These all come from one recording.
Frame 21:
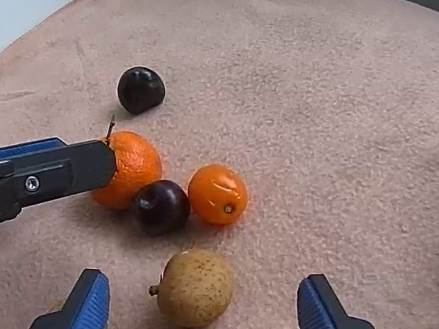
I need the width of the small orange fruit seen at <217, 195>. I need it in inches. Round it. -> 1
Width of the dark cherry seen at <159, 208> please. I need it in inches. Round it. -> 1
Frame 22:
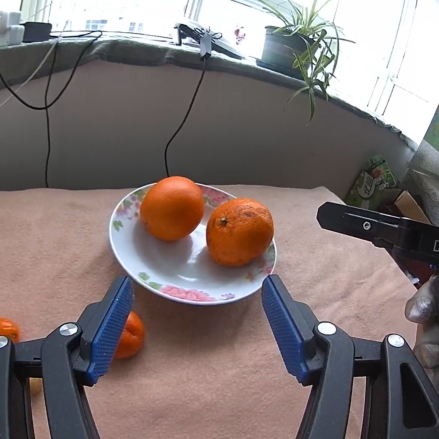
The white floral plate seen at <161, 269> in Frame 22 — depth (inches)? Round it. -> 10
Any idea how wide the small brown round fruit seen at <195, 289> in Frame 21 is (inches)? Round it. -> 1
